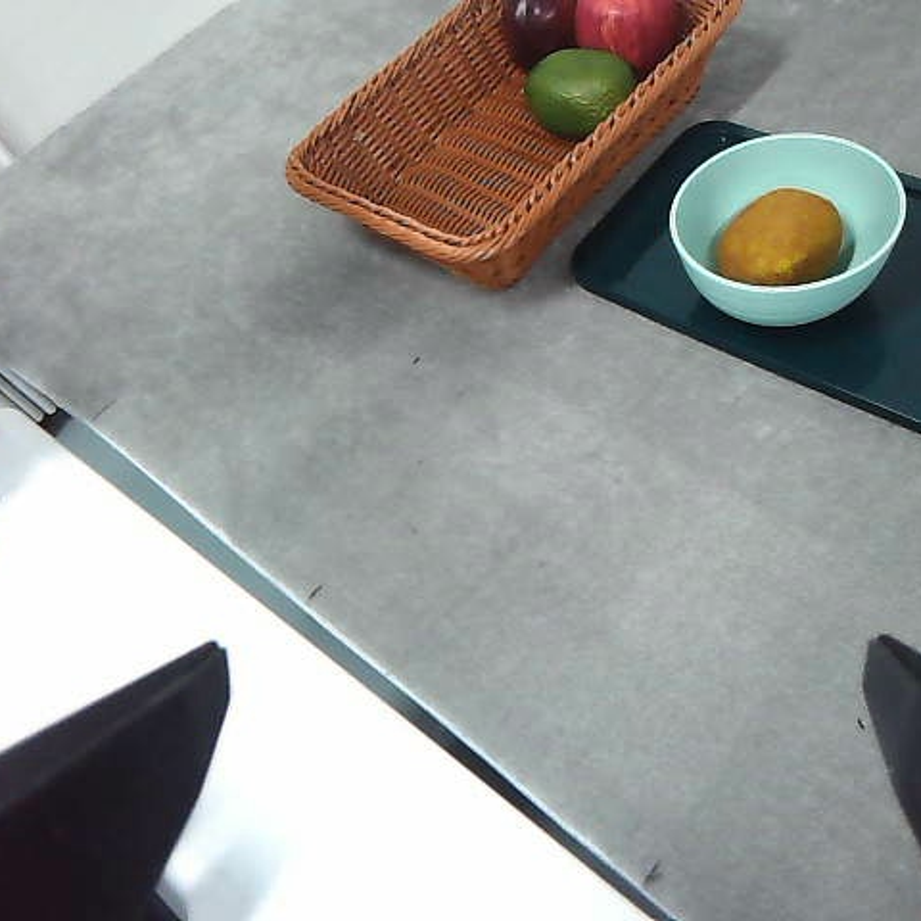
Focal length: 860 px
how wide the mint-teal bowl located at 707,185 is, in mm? ~116 millimeters.
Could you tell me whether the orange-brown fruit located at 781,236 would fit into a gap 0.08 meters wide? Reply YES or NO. YES.
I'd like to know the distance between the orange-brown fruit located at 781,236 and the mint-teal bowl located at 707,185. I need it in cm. ~6.1 centimeters.
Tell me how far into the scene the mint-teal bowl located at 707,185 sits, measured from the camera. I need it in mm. ~491 millimeters.
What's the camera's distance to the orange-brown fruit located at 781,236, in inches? ~18.0 inches.
